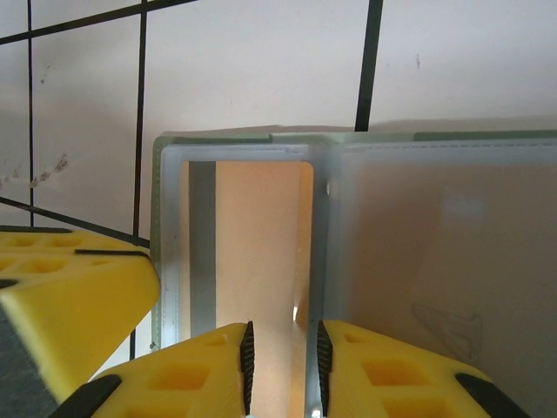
### distance the tan credit card at column 260, row 235 and point column 454, row 361
Round it.
Looks like 0.06 metres.

### What's the depth of point column 235, row 154 in this frame? Round it.
About 0.11 metres from the camera.

### Is the tan credit card at column 260, row 235 less than 0.044 metres away from where the picture was taken? Reply YES or NO.
NO

